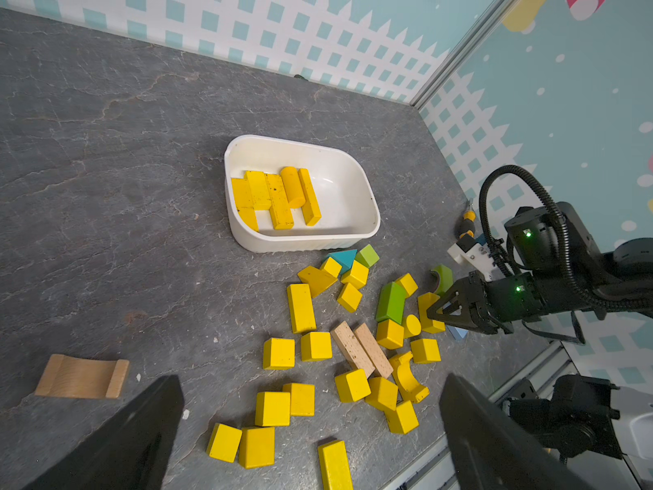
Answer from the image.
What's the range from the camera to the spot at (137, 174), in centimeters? 34.8
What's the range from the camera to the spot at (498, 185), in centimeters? 76.5
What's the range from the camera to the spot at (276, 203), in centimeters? 42.1
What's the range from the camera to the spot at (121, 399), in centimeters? 25.2
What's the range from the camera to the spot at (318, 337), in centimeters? 35.2
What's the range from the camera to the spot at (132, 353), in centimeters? 27.1
